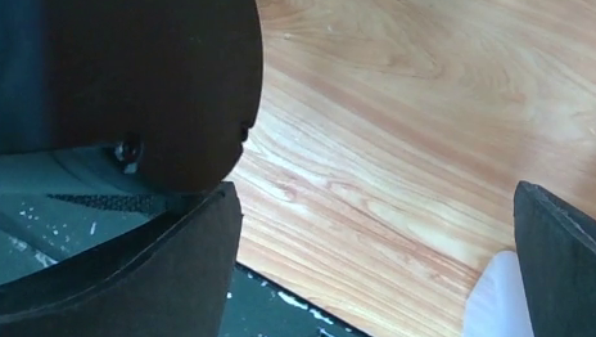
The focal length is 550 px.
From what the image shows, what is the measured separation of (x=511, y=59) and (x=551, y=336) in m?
0.223

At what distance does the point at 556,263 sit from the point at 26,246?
397 mm

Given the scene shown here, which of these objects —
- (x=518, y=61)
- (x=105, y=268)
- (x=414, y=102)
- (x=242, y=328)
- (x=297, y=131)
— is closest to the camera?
(x=105, y=268)

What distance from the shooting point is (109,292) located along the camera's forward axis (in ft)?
0.278

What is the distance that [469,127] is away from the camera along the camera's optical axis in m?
0.311

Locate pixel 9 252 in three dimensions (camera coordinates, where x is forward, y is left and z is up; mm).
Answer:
(425, 201, -58)

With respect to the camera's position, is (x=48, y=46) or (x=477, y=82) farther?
(x=477, y=82)

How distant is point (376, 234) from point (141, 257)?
0.254m

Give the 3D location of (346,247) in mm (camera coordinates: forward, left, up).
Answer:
(347, -31, -49)

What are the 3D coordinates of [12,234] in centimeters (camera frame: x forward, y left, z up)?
(42.4, 19.9, -4.5)

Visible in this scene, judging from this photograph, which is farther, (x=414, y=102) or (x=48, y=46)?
(x=414, y=102)

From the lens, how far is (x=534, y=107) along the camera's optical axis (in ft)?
0.975

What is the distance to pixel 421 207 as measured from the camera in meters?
0.327

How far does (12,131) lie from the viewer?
0.239 feet

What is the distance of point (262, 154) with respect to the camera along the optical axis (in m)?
0.357

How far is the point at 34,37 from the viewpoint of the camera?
0.074m

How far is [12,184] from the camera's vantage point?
0.108 metres

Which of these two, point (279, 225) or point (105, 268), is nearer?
point (105, 268)

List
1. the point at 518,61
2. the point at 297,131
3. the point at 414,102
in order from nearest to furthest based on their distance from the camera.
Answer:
1. the point at 518,61
2. the point at 414,102
3. the point at 297,131

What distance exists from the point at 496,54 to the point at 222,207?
0.222 metres

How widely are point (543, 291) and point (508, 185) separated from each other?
207mm

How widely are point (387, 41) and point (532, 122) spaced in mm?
97

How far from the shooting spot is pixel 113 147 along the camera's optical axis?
0.295ft
